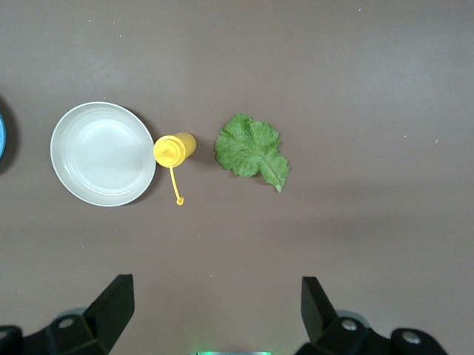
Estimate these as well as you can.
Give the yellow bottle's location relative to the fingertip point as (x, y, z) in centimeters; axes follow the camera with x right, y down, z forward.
(-8.3, -10.3, 24.2)
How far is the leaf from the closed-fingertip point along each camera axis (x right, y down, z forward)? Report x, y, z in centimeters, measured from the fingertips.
(2.8, -12.6, 38.2)
